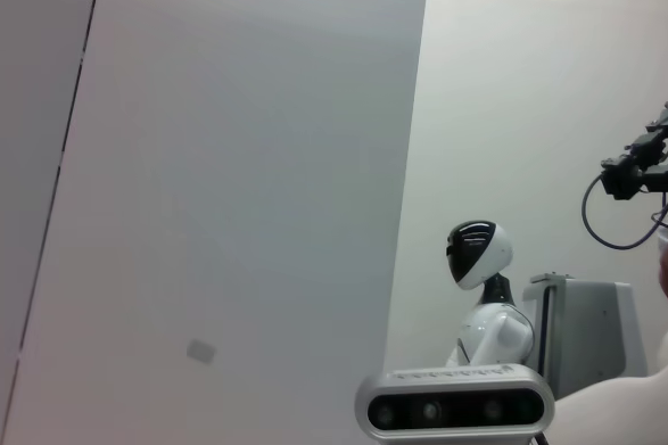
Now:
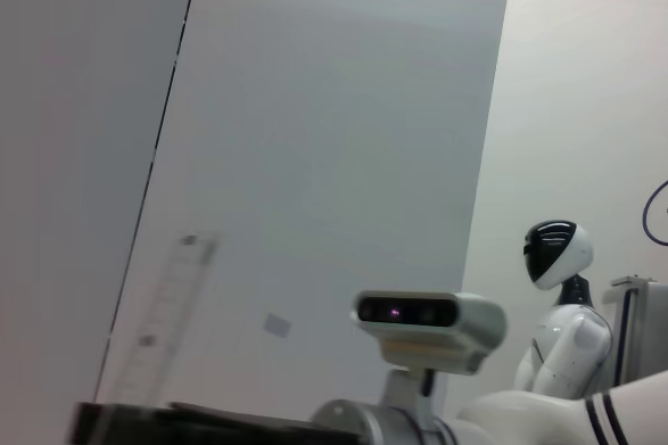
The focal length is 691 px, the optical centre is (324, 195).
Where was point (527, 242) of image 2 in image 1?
[449, 243]
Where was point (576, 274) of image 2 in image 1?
[497, 273]
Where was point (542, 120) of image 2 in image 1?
[461, 122]
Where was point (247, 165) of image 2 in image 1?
[161, 177]
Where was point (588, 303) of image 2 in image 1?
[510, 301]
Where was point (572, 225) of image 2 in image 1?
[492, 225]
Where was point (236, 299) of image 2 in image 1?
[151, 321]
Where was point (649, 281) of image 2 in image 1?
[566, 278]
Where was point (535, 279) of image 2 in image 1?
[458, 279]
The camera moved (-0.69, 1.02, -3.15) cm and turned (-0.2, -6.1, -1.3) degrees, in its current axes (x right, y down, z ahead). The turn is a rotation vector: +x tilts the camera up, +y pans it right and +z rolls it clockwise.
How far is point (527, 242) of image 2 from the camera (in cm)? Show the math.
Match in image 1: (449, 243)
Lens distortion: small
With the camera's turn undone = (449, 243) rotated by (0.2, 6.1, 1.3) degrees = (526, 246)
Shift in y = 246 - 242 = 4 px, too small to triangulate
Estimated depth ≈ 202.3 cm
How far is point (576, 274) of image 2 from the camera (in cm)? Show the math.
Match in image 1: (497, 273)
Lens distortion: small
With the camera's turn undone = (497, 273) rotated by (0.2, 6.1, 1.3) degrees = (576, 278)
Shift in y = 278 - 274 = 4 px, too small to triangulate
Estimated depth ≈ 198.3 cm
